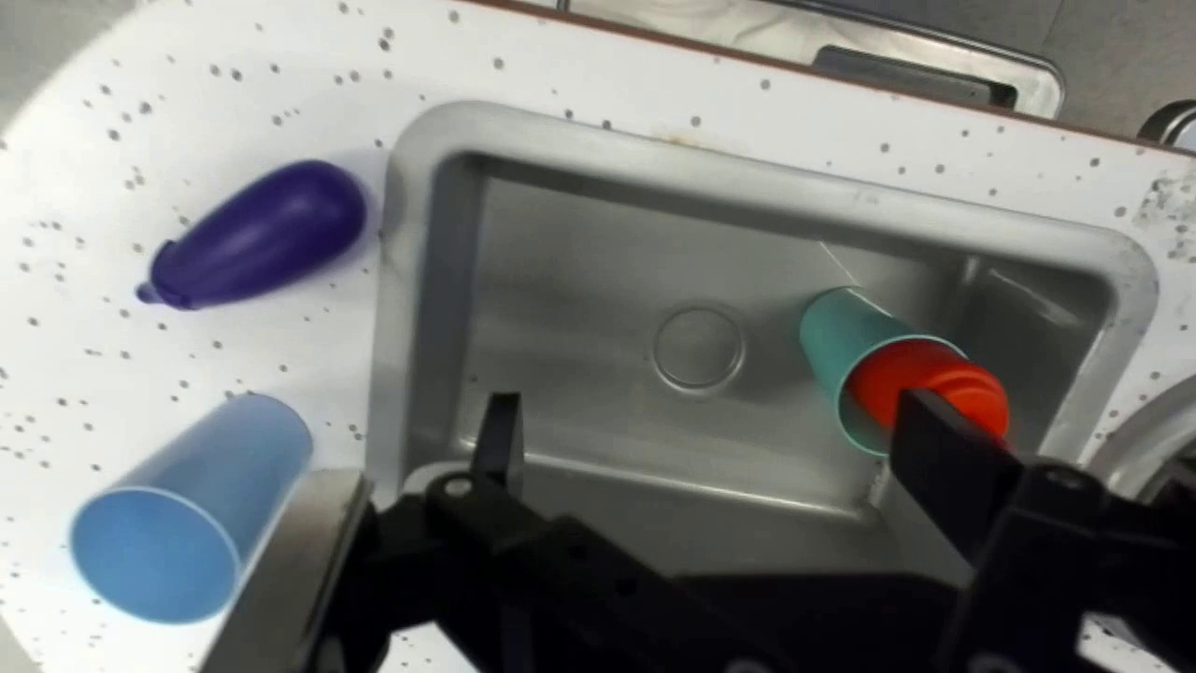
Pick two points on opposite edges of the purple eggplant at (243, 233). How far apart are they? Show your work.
True span: about 2.9 cm
Edge pixels: (225, 202), (275, 288)
Apparent span = sqrt((275 - 225)^2 + (288 - 202)^2) = 99 px
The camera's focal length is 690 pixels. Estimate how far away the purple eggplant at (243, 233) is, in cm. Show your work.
Distance from the camera = focal length * true span / apparent span = 690 * 2.9 / 99 = 20.2 cm
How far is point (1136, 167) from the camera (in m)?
0.20
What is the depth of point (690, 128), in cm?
20.7
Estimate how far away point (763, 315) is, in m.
0.30
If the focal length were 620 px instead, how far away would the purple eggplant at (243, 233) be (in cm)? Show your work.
Distance from the camera = focal length * true span / apparent span = 620 * 2.9 / 99 = 18.2 cm
